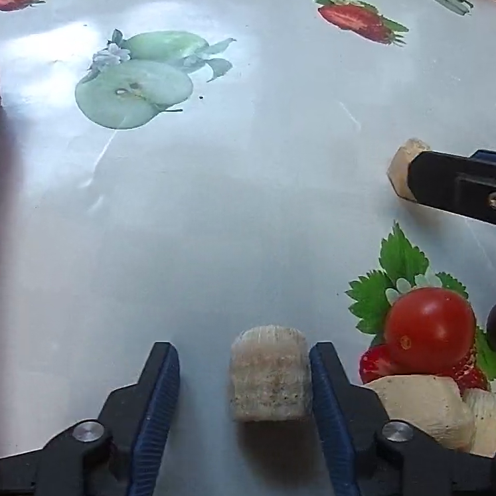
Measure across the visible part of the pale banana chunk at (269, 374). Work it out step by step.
Actual size: about 2.9 cm
Edges: (268, 324), (270, 421)
Apparent size = sqrt((270 - 268)^2 + (421 - 324)^2) = 97 px
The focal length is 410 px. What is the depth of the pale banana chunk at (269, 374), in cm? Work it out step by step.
Depth = focal length * actual size / apparent size = 410 * 2.9 / 97 = 12.3 cm
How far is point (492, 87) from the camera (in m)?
0.259
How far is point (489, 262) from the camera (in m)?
0.169
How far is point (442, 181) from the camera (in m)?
0.124
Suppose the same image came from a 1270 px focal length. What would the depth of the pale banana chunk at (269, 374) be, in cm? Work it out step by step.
Depth = focal length * actual size / apparent size = 1270 * 2.9 / 97 = 38.0 cm
